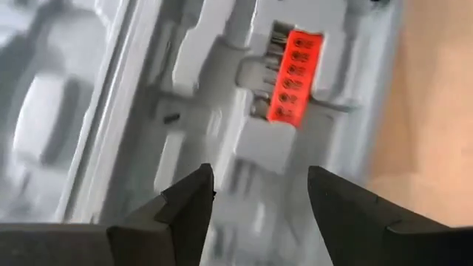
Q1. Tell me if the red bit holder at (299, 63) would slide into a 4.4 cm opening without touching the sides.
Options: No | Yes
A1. Yes

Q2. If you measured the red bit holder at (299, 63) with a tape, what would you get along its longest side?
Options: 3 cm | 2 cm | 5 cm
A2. 5 cm

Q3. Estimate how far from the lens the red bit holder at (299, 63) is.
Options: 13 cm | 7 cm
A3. 13 cm

